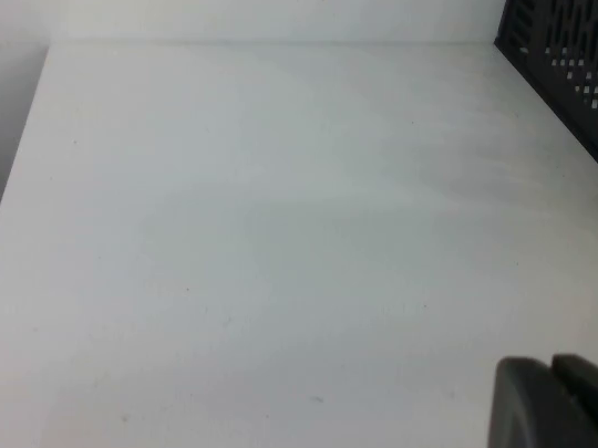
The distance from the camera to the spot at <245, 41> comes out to 578 mm.
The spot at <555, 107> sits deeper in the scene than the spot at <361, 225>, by 123 mm.
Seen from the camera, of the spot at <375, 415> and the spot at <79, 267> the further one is the spot at <79, 267>.
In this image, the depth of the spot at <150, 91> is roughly 504 mm.
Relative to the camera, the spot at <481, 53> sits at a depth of 598 mm.
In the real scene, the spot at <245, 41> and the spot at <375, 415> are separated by 382 mm, point to point.
